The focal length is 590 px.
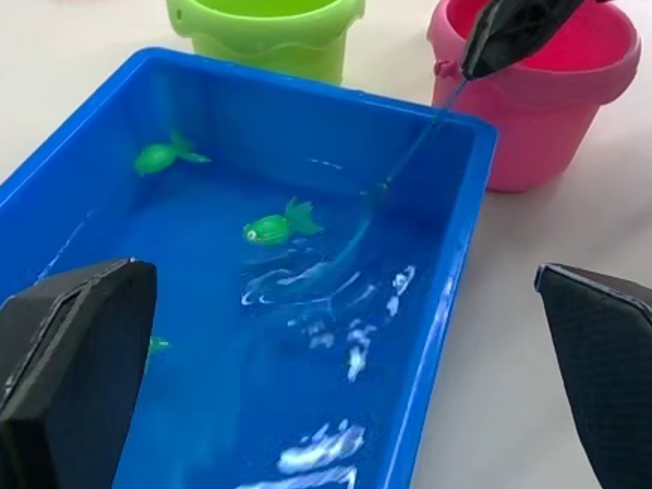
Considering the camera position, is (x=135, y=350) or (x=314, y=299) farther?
(x=314, y=299)

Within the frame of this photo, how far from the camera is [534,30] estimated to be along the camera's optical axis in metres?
0.246

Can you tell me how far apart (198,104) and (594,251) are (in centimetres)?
23.3

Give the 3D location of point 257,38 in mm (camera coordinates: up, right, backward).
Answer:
(112, -38, -320)

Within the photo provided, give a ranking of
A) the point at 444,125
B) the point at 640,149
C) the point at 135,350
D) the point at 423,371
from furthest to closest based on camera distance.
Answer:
the point at 640,149 → the point at 444,125 → the point at 423,371 → the point at 135,350

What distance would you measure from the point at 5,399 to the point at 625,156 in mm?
410

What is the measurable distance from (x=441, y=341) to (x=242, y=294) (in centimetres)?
11.3

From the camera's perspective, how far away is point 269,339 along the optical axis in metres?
0.265

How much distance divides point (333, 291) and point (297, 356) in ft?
0.124

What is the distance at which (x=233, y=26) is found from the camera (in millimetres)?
314

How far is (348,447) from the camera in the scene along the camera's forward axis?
0.232m

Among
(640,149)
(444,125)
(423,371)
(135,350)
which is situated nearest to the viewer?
(135,350)

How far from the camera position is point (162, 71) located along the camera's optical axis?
0.309m

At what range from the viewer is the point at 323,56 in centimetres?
34.6

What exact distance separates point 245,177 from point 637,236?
23.0cm

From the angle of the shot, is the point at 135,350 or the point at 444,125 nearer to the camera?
the point at 135,350

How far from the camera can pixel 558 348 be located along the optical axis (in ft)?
0.307

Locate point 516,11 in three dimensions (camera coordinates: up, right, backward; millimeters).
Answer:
(95, 78, -239)

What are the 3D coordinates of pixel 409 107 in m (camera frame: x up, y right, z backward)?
(0.063, 0.039, -0.273)

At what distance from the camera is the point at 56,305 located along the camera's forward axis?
71 millimetres

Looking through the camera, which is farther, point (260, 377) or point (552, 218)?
point (552, 218)

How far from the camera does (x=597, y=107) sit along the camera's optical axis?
0.309 metres

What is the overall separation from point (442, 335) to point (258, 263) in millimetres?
119
